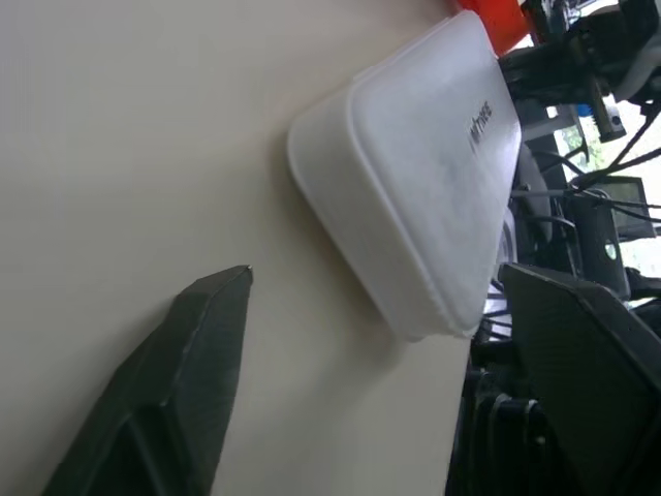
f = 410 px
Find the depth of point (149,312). roughly 8.6 centimeters
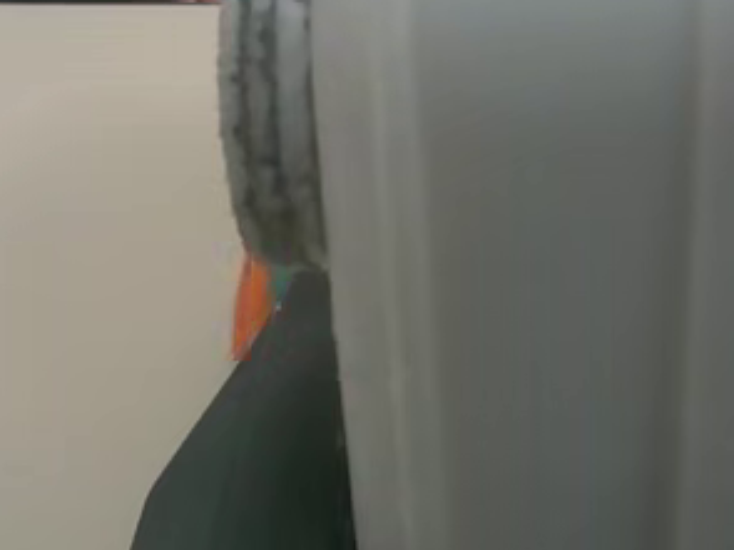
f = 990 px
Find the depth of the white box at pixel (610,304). roughly 5.8 centimeters
